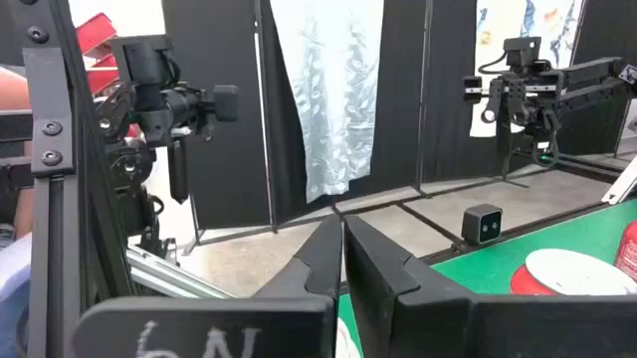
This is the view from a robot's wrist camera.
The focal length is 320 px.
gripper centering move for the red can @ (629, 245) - 349 mm right, 148 mm down
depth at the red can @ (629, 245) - 369 mm
